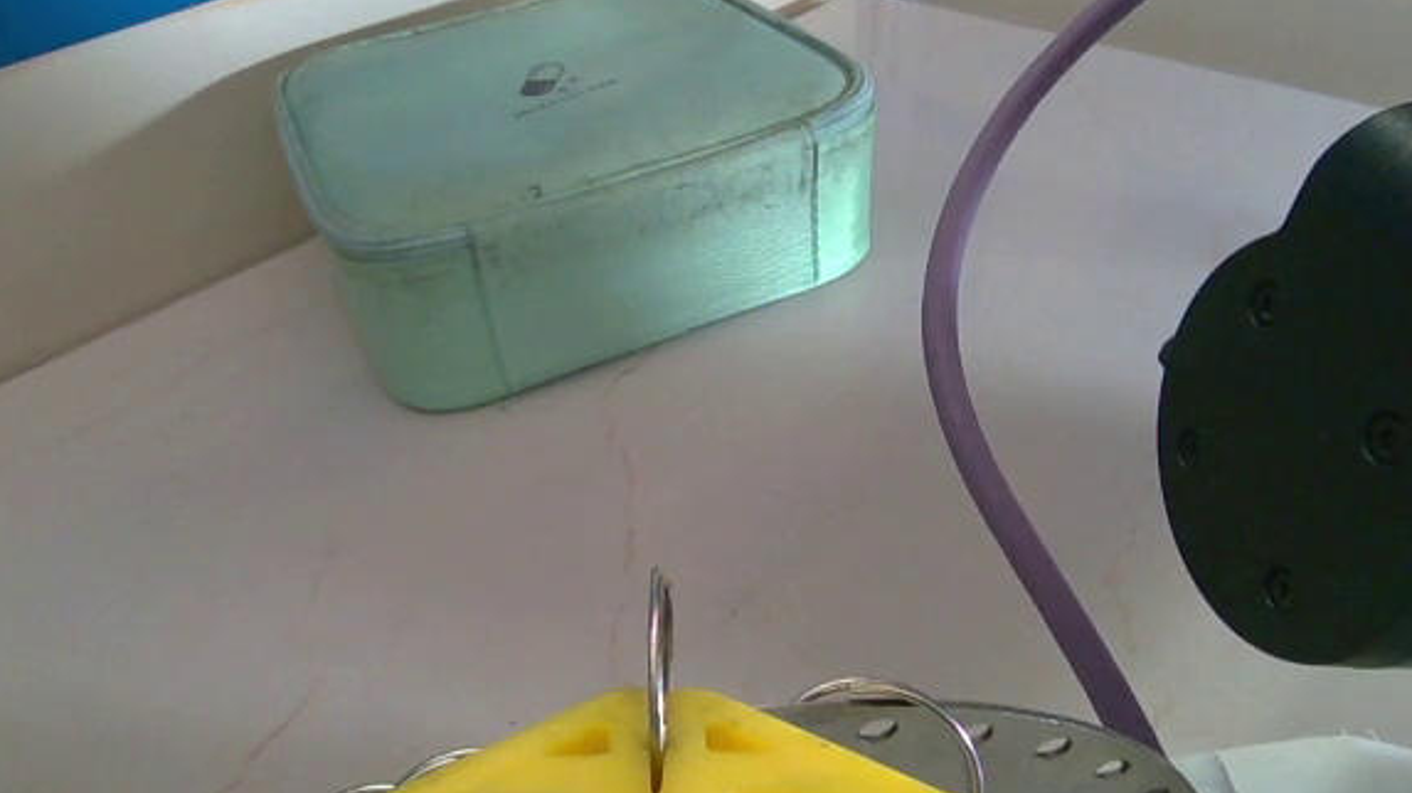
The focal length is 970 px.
(1) Would the mint-green rounded case go between two walls 20 centimeters apart?
A. Yes
B. No
Solution: B. No
